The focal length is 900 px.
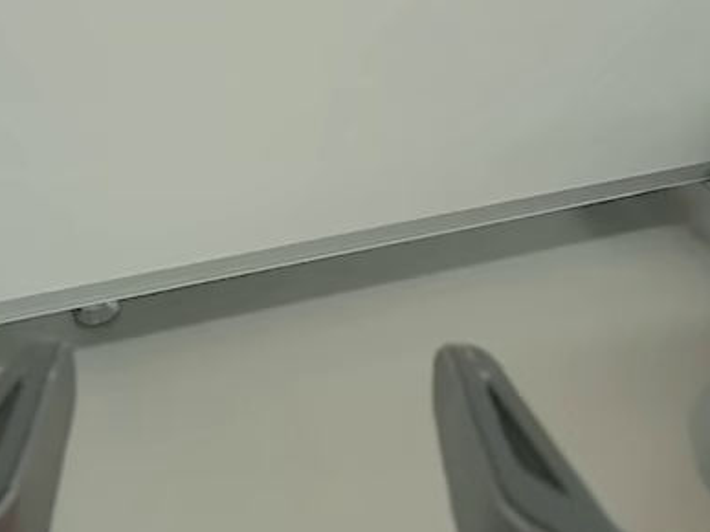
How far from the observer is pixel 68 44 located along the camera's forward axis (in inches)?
20.43

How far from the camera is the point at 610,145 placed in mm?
762

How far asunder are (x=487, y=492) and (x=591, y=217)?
814 mm

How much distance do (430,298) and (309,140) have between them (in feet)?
0.648

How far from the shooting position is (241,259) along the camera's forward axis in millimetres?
675

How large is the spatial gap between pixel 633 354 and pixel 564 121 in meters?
0.190

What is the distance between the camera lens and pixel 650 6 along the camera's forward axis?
2.252 feet

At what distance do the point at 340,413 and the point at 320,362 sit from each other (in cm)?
5.2

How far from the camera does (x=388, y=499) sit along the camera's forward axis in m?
0.604

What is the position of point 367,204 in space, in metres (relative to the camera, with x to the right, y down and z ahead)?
(0.009, -0.047, 0.692)

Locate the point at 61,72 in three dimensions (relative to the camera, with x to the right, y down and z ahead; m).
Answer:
(-0.175, -0.117, 0.527)

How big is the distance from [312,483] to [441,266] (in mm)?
258

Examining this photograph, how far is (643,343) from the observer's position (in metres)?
0.744

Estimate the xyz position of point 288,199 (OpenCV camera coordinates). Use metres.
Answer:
(-0.048, -0.049, 0.659)

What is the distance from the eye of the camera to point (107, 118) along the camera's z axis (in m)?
0.557

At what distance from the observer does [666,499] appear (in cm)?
62.9

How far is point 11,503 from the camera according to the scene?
79 millimetres

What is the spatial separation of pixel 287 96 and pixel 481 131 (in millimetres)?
165

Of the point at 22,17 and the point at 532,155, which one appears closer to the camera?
the point at 22,17
